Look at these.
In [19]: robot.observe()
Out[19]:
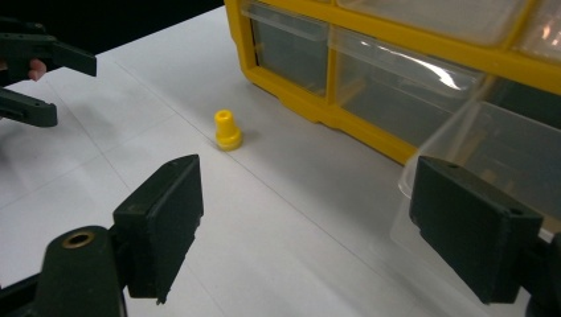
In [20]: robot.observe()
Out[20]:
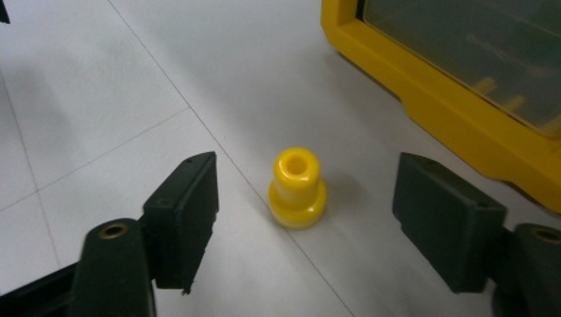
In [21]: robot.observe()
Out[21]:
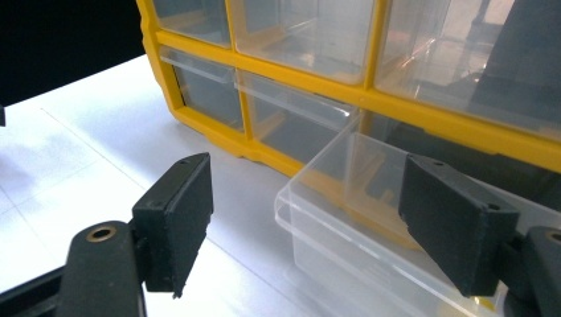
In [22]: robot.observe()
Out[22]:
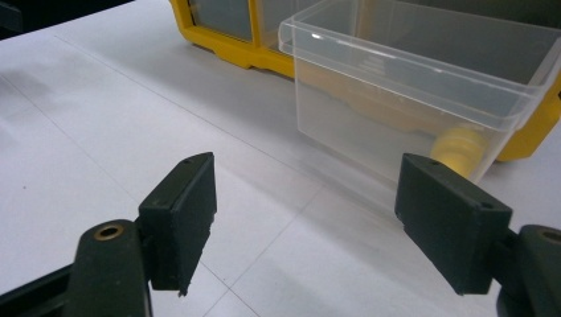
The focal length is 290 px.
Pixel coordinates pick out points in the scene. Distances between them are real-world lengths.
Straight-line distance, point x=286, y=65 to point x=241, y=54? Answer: roughly 6.2 cm
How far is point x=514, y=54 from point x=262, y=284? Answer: roughly 19.7 cm
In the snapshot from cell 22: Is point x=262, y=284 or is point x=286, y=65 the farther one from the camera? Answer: point x=286, y=65
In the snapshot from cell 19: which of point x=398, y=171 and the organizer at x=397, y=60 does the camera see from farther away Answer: point x=398, y=171
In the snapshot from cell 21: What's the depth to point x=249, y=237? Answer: roughly 24.9 cm
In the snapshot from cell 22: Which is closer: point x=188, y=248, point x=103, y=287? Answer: point x=103, y=287
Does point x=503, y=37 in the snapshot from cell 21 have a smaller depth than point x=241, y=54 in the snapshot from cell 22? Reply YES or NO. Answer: YES
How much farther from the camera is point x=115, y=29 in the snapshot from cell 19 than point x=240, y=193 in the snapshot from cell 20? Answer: 43.6 cm
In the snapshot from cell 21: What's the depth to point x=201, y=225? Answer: roughly 8.9 cm
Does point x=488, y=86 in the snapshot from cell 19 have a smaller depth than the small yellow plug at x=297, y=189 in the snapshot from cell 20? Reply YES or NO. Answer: NO
